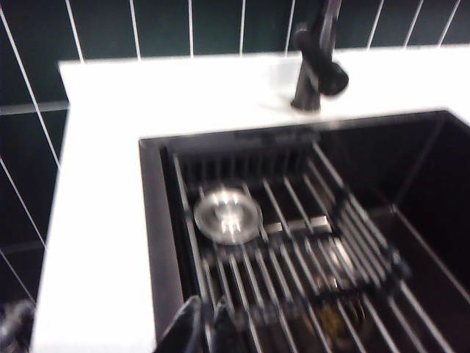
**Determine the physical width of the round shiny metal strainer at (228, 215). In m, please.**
0.087 m

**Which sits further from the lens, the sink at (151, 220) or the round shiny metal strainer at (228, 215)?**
the round shiny metal strainer

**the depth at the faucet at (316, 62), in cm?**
41.4 cm

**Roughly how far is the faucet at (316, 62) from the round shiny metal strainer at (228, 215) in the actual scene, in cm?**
21.8 cm

